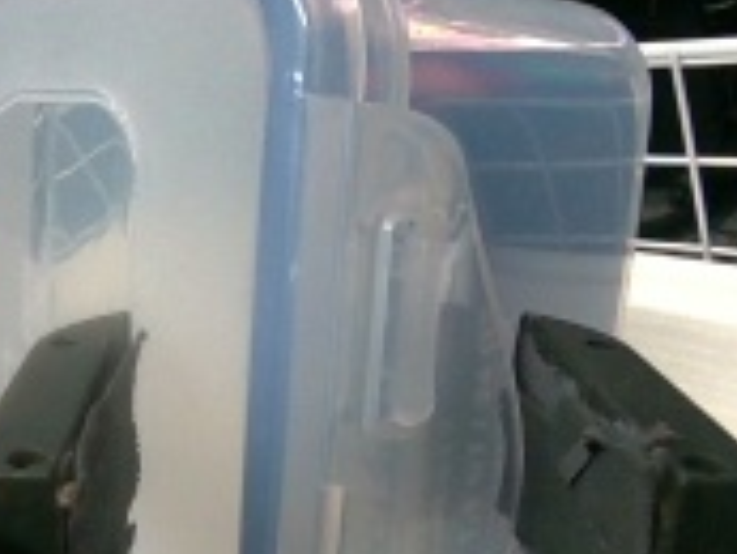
sensor-to-spot at pixel (x=423, y=389) distance: 3.7 inches
sensor-to-container near (x=223, y=266) distance: 3.7 inches
sensor-to-spot at pixel (x=300, y=500) distance: 3.5 inches
sensor-to-spot at pixel (x=381, y=291) distance: 3.6 inches
sensor-to-spot at pixel (x=232, y=415) distance: 3.7 inches
sensor-to-spot at pixel (x=598, y=74) distance: 5.2 inches
